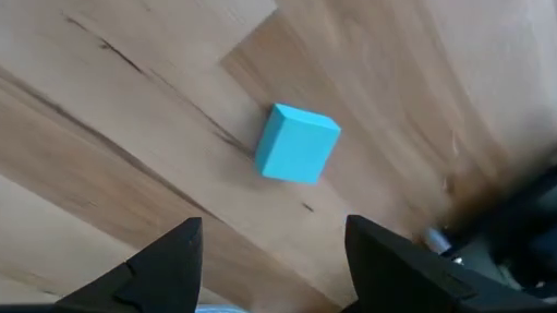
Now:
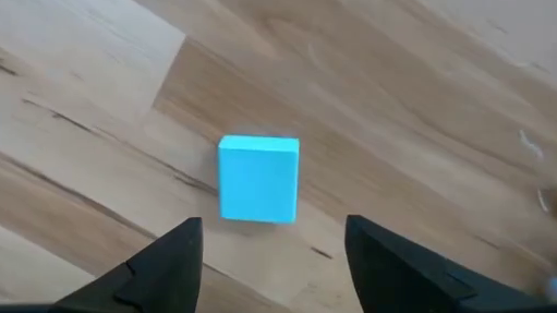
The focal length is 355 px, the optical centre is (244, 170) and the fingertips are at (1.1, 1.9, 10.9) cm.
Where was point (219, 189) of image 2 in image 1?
[269, 150]
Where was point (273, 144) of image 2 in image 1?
[320, 120]
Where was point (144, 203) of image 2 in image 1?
[172, 152]
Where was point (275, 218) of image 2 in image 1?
[299, 179]
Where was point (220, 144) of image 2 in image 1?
[281, 112]
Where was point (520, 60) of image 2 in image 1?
[471, 92]
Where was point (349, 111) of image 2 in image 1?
[370, 104]
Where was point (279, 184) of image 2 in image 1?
[313, 153]
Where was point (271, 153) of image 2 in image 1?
[320, 128]
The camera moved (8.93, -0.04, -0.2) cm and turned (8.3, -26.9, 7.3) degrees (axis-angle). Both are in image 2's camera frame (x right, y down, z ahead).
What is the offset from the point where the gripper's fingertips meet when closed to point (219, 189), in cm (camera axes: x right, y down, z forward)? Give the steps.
Same point in image 1: (269, 150)
Lens distortion: small
With the camera's turn undone = (269, 150) rotated by (-8.3, 26.9, -7.3) degrees = (457, 188)
Disparity in x = 457 - 219 = 238 px
Pixels from centre = 457 - 244 = 213 px
Depth = (focal length · move right - pixels from centre · move ahead) / disparity = (355 · 8.93 - 213 · (-0.2)) / 238 = (3170.15 - (-42.6)) / 238 = 3212.75 / 238 = 13.5 cm
Right of the camera = (x - centre x) · depth / focal length = (219 - 244) · 13.5 / 355 = -1.0 cm
Down from the camera = (y - centre y) · depth / focal length = (189 - 170) · 13.5 / 355 = 0.7 cm
Offset = (right, down, depth) - fingertips = (-1.0, 0.7, 13.5) - (1.1, 1.9, 10.9) = (-2.1, -1.2, 2.6) cm
Between the fingers? no
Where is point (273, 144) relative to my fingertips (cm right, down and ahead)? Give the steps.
Same point in image 1: (320, 120)
Lens distortion: small
With the camera's turn undone = (320, 120) rotated by (-8.3, 26.9, -7.3) degrees = (522, 143)
Disparity in x = 522 - 273 = 249 px
Pixels from centre = 522 - 244 = 278 px
Depth = (focal length · move right - pixels from centre · move ahead) / disparity = (355 · 8.93 - 278 · (-0.2)) / 249 = (3170.15 - (-55.6)) / 249 = 3225.75 / 249 = 13.0 cm
Right of the camera = (x - centre x) · depth / focal length = (273 - 244) · 13.0 / 355 = 1.1 cm
Down from the camera = (y - centre y) · depth / focal length = (144 - 170) · 13.0 / 355 = -1.0 cm
Offset = (right, down, depth) - fingertips = (1.1, -1.0, 13.0) - (1.1, 1.9, 10.9) = (0.0, -2.9, 2.1) cm
Between the fingers? no
